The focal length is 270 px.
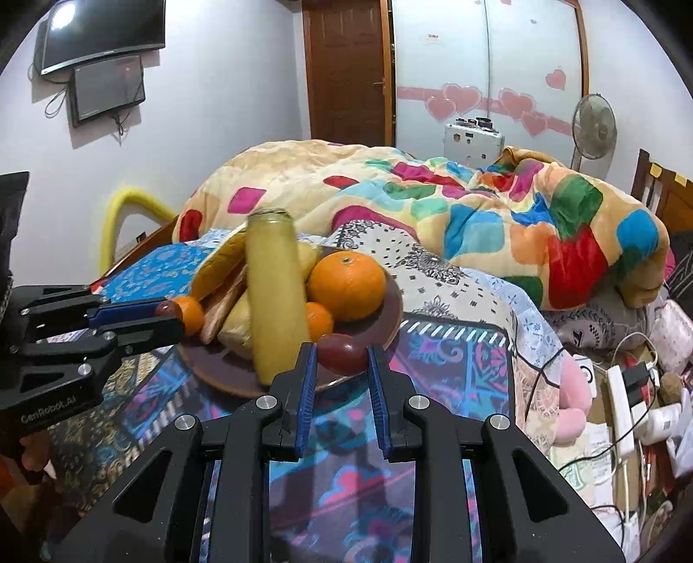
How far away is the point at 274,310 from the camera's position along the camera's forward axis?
0.150 m

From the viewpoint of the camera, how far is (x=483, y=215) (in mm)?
470

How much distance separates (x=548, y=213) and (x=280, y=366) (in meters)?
0.636

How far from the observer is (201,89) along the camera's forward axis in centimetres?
116.6

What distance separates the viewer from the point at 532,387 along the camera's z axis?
28.9 cm

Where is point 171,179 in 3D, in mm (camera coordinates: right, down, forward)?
(-943, -607, 1210)

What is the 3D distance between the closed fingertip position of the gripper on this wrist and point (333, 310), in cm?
7.6

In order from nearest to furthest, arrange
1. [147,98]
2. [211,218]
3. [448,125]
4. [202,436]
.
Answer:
[202,436]
[211,218]
[147,98]
[448,125]

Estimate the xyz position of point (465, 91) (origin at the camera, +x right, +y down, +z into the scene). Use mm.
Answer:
(881, -1357, 1335)

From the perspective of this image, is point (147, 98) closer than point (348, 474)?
No

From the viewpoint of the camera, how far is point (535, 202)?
0.521 metres

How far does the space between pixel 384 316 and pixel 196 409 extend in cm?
16.2

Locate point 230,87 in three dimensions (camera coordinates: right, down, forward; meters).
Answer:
(-0.762, -1.409, 1.391)

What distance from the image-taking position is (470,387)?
0.538ft

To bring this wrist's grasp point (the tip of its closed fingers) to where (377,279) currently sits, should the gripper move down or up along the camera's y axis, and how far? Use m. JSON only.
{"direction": "up", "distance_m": 0.042}

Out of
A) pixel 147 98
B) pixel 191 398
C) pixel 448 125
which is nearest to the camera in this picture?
pixel 191 398

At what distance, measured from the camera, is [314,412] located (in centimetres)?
16.2

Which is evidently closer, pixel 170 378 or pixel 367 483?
pixel 367 483

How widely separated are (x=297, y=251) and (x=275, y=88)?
8.169ft

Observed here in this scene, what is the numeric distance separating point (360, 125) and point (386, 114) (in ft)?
2.389

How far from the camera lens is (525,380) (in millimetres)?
296

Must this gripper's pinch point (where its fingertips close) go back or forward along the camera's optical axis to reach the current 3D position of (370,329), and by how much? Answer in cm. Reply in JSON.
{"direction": "forward", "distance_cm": 7.6}

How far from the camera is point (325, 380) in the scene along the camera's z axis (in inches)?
6.15

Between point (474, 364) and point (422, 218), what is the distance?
1.158ft

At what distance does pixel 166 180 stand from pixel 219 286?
1439 millimetres

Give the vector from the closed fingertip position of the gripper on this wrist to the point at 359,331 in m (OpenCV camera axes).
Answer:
(0.015, -0.002, 0.078)

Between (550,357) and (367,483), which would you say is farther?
(550,357)
